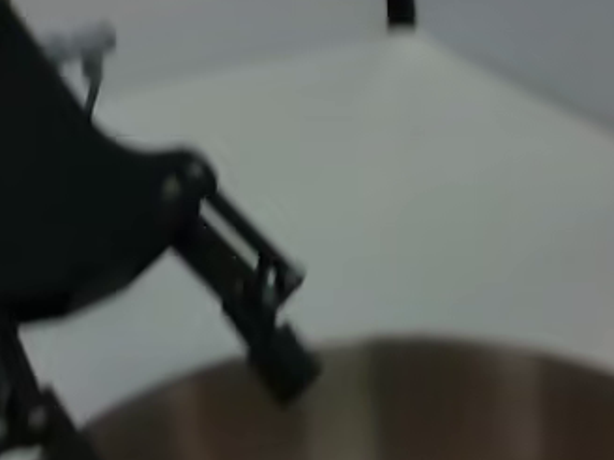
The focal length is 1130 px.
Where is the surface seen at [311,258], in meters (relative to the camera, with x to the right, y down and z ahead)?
(0.002, 0.015, 0.600)

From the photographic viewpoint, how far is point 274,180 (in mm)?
692

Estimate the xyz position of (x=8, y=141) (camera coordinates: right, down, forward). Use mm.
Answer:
(-76, -23, 286)

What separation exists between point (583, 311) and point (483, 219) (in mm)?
104

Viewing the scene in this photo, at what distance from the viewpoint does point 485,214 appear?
62.7 cm

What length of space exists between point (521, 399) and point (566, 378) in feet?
0.053

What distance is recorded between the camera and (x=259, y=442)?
0.368 m

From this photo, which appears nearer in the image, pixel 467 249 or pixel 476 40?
pixel 467 249

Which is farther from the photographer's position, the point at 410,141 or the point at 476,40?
the point at 476,40

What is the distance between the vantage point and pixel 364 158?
2.334 feet

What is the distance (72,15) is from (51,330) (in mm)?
341

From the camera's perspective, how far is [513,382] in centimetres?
35.5

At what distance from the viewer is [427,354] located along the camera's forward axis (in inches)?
14.40

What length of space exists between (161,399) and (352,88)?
49.6 centimetres

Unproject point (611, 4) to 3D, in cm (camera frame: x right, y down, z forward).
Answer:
(17.4, -13.0, 66.5)

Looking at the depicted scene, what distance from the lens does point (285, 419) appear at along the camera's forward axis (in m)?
0.370

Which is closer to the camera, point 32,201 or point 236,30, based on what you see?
point 32,201

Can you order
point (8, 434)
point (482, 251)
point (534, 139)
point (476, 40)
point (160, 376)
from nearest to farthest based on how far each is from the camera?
point (8, 434), point (160, 376), point (482, 251), point (534, 139), point (476, 40)

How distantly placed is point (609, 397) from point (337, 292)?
0.242 metres

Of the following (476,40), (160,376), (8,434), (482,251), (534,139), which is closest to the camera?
(8,434)

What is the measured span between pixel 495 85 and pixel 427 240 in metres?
0.231

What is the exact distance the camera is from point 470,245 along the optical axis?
0.598 meters

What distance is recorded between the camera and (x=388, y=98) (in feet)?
2.617
